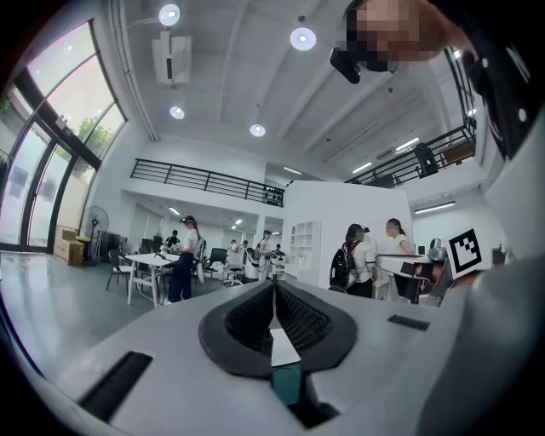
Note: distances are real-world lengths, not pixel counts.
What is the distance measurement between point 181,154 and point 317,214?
5.260 metres

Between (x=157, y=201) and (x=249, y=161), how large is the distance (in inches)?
157.13

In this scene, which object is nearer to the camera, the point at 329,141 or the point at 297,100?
the point at 297,100

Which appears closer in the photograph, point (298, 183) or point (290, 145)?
point (298, 183)

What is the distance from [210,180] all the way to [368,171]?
215.57 inches

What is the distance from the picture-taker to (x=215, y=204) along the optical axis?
4141 mm

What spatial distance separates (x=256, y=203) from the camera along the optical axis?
15.540 feet

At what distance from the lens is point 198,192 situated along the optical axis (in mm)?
3963

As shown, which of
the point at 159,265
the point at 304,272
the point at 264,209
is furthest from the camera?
the point at 264,209

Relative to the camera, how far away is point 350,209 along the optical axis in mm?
2318

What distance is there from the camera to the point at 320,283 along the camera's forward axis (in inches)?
102.03

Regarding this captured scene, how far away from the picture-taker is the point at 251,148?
16.700ft

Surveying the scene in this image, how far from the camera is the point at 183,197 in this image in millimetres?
3733

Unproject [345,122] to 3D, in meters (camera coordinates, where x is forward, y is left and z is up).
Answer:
(4.120, -2.897, 3.894)

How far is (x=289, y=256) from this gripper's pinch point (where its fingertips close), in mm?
3974

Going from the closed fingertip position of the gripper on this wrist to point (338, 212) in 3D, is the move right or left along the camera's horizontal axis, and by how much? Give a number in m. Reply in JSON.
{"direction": "right", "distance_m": 1.373}

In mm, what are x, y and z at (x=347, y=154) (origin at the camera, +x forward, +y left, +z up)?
(5706, -3801, 3259)

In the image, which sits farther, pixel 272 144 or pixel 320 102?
pixel 272 144

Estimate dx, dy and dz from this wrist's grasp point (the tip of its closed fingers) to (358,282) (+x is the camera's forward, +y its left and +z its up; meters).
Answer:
(1.113, -0.950, -0.687)

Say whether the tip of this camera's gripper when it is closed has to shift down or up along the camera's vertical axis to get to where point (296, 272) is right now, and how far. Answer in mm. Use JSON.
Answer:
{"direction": "down", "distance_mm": 1136}

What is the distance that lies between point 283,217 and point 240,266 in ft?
7.957

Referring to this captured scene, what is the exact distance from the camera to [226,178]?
453.4 centimetres

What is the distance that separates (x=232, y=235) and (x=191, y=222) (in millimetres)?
5734

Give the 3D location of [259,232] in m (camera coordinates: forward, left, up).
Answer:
(4.622, 0.538, -0.559)

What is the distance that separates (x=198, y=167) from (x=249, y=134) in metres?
2.721

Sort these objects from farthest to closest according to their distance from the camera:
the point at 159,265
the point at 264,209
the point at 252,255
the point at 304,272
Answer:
the point at 264,209
the point at 252,255
the point at 304,272
the point at 159,265

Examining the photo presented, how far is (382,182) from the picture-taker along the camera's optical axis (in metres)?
3.083
